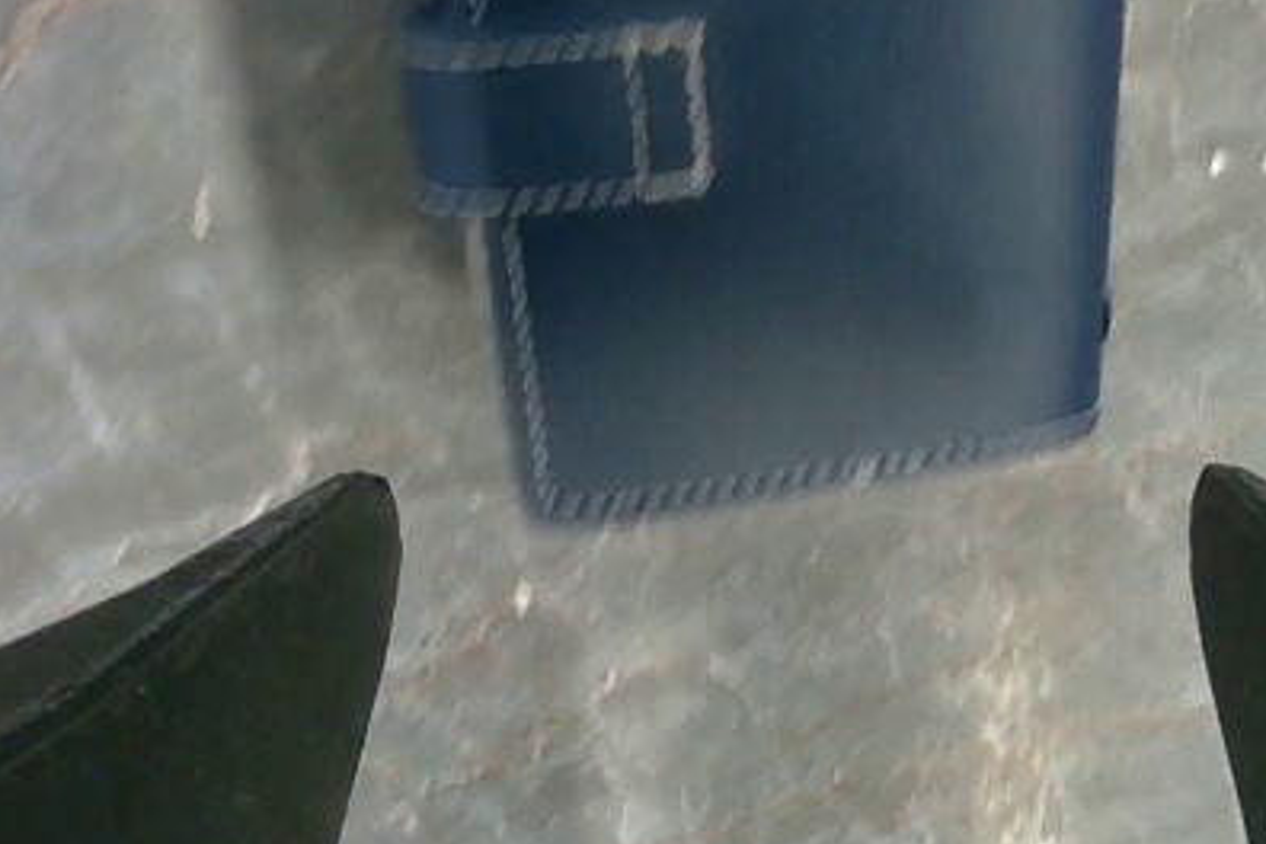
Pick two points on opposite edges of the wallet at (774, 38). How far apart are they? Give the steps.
Actual size: about 7.8 cm
Endpoints: (404, 38), (1120, 38)
Apparent size = 1120 - 404 = 716 px
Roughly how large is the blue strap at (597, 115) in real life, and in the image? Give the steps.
Actual size: about 3.1 cm
Endpoints: (410, 115), (708, 115)
Apparent size = 708 - 410 = 298 px
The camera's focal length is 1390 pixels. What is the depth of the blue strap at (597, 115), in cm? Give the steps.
Distance = focal length * actual size / apparent size = 1390 * 3.1 / 298 = 14.5 cm
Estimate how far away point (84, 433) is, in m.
0.181
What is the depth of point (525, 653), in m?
0.208
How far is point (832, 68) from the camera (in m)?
0.147
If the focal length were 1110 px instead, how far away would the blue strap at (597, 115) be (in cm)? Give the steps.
Distance = focal length * actual size / apparent size = 1110 * 3.1 / 298 = 11.5 cm
